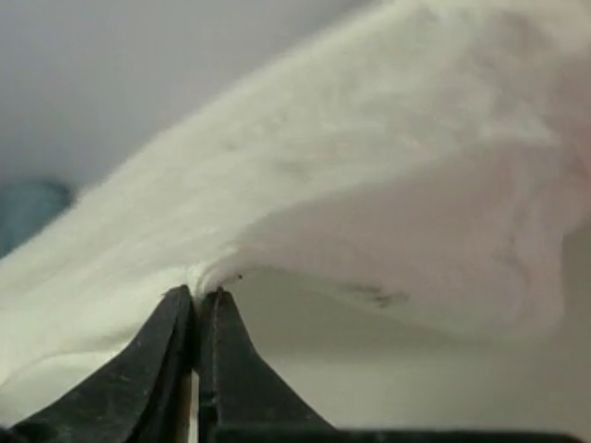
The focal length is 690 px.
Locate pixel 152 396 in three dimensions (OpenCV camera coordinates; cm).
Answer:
(-1.8, 2.2, 8.7)

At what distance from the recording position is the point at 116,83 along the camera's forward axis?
734 mm

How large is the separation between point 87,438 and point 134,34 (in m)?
0.641

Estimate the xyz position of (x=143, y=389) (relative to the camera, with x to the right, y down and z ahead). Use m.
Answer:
(-0.020, 0.022, 0.088)

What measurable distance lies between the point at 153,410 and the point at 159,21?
0.610 metres

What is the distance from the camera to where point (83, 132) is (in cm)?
82.8

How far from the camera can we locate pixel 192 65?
699mm

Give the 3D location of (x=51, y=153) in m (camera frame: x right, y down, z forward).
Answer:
(-0.320, -0.089, 0.880)

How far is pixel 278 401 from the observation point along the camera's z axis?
0.283ft

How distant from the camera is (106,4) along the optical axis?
2.065ft

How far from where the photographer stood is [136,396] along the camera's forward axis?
8.6 centimetres

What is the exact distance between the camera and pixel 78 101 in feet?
2.528

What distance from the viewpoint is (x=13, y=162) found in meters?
0.911

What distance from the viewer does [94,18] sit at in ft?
2.125
